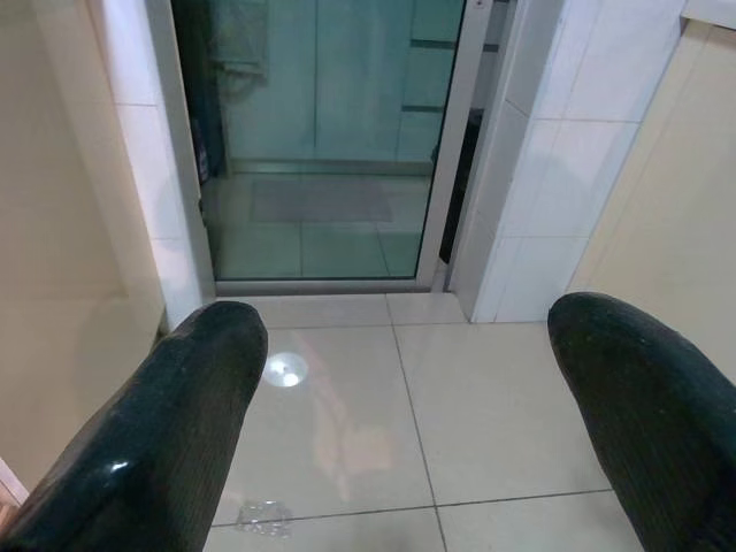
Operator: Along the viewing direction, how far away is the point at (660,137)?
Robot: 0.902 m.
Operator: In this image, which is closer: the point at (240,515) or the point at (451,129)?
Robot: The point at (240,515).
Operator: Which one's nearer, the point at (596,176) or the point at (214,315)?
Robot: The point at (214,315).
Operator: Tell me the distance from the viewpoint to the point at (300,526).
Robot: 0.780 m.
